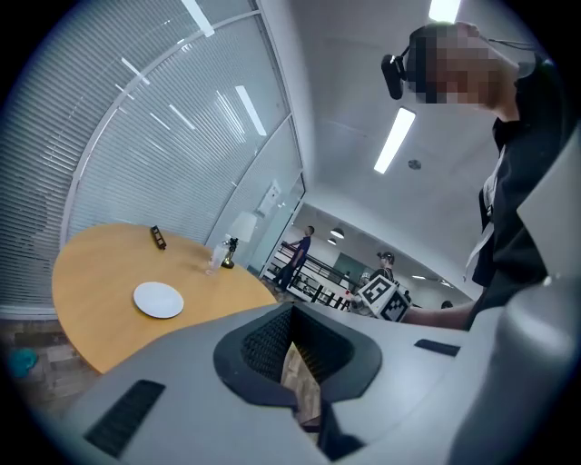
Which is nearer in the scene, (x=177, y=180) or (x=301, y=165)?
(x=177, y=180)

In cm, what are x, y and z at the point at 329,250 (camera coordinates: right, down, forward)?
(137.2, 57.3, 457.1)

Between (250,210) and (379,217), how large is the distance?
303.0 cm

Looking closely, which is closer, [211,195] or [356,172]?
[211,195]

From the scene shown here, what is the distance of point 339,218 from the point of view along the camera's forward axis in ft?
10.366

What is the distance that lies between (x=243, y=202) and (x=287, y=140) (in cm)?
96.9

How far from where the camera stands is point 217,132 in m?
0.776

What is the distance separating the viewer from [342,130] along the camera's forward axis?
5.899 feet

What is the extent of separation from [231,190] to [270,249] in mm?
1938

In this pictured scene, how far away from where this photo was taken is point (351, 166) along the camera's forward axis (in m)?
2.424

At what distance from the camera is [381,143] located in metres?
1.659

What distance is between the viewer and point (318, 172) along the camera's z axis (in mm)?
3112

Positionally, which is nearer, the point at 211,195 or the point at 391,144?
the point at 211,195

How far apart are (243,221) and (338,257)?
4201 millimetres

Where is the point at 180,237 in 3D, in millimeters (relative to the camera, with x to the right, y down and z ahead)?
(-773, 27, 813)

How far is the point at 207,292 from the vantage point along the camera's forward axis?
492mm

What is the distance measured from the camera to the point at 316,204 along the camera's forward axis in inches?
129.54
